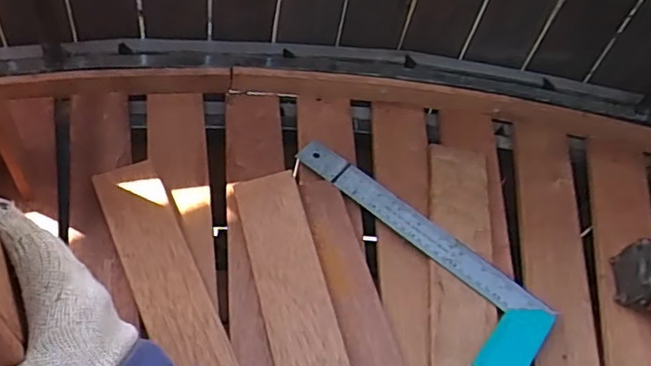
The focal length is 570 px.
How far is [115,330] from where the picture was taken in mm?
353

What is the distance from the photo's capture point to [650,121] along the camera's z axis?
0.777 meters

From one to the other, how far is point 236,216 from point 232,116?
0.138m

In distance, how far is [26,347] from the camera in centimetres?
31.9

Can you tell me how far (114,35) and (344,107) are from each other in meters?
0.287

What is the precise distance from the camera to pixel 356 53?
0.726m

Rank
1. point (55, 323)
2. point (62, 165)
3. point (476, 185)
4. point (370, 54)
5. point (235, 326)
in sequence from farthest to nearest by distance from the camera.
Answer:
point (370, 54) > point (476, 185) > point (62, 165) > point (235, 326) > point (55, 323)

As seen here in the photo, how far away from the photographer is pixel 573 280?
0.625 meters

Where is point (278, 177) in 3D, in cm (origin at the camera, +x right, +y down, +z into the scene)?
(-5.1, -0.6, 60.9)

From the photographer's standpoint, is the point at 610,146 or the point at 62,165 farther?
the point at 610,146

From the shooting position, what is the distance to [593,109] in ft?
2.533

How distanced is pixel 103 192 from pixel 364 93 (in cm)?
33.4

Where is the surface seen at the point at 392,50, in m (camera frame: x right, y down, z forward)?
(0.082, -0.167, 0.745)

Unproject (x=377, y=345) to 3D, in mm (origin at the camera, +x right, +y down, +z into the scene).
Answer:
(46, 150, 536)

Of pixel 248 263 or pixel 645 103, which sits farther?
pixel 645 103

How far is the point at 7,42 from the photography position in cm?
61.4

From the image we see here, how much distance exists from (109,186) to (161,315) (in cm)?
14.8

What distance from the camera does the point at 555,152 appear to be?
74.8 cm

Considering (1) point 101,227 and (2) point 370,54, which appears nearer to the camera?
(1) point 101,227

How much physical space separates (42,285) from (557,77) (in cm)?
67.7

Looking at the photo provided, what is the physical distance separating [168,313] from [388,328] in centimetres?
20.8

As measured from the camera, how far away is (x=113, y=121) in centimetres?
62.5

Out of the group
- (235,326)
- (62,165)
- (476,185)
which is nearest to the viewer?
(235,326)
